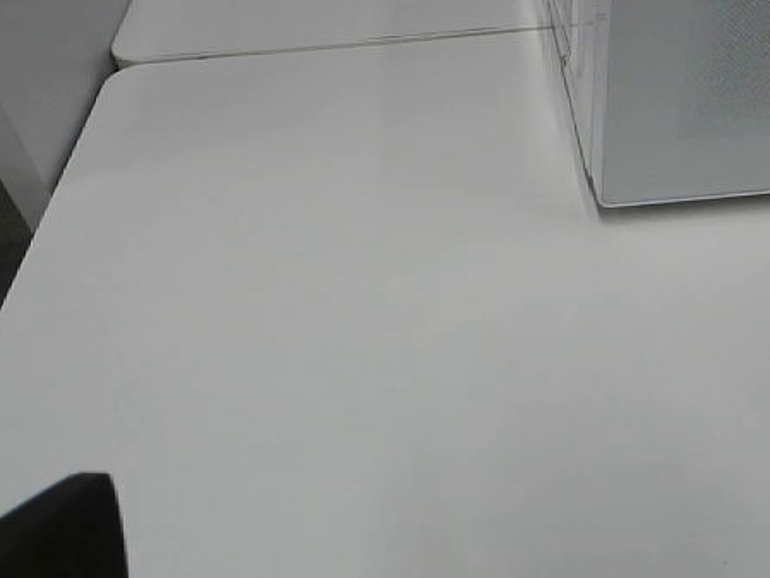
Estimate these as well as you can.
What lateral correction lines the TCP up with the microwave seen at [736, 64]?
right by 14.8 cm

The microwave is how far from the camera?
44.8 cm

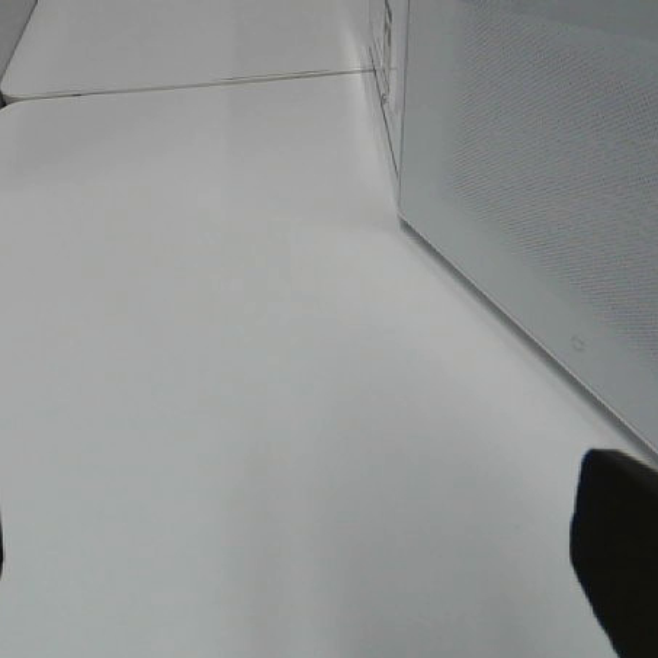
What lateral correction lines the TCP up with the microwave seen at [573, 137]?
right by 13.8 cm

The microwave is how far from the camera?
34.2 cm

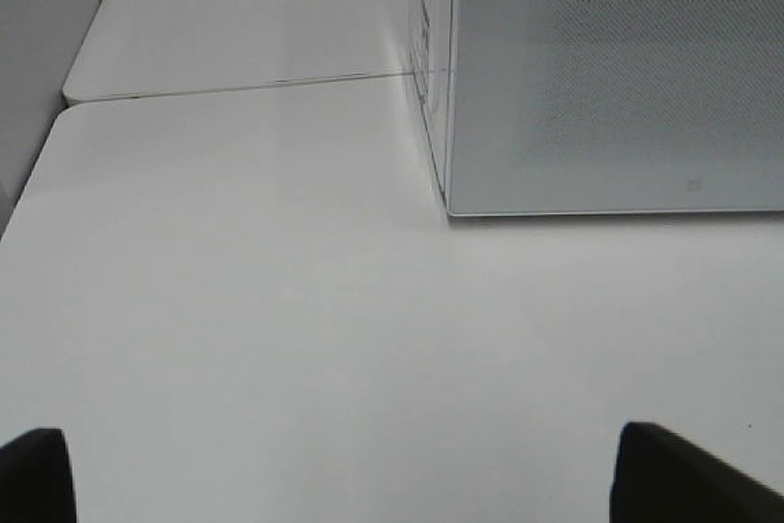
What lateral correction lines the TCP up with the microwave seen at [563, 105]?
right by 15.0 cm

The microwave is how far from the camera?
45.0 cm

